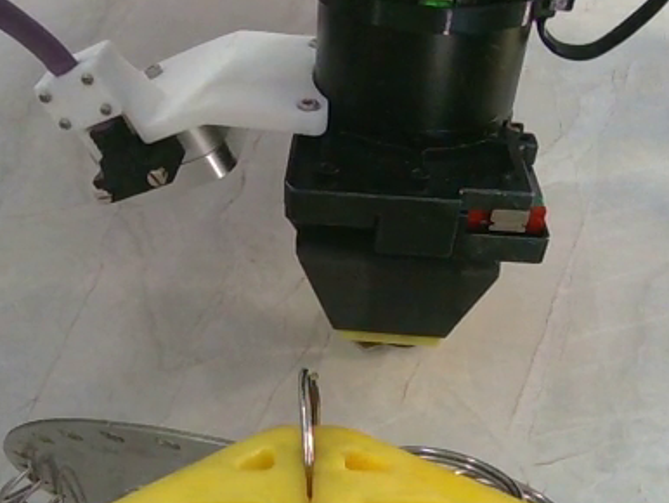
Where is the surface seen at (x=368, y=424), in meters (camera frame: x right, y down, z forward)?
(0.012, 0.061, 0.247)

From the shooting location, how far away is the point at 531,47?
0.36 m

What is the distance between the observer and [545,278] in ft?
0.92

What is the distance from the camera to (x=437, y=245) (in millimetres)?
172

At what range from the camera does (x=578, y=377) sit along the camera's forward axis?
256 millimetres

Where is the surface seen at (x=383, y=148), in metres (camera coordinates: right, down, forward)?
(0.013, -0.027, 0.175)

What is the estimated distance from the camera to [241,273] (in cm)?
28.2

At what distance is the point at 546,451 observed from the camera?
24.1 centimetres

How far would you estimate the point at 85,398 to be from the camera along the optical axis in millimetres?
252

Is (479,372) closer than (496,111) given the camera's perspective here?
No

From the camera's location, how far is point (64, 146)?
32.2cm

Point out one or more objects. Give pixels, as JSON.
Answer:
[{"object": "keyring", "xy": [70, 455]}]

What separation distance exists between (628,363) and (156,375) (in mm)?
176

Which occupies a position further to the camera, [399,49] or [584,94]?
[584,94]

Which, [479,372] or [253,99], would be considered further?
[479,372]

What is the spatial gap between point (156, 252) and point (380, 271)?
0.12m

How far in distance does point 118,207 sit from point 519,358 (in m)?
0.18

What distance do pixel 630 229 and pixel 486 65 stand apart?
6.35 inches
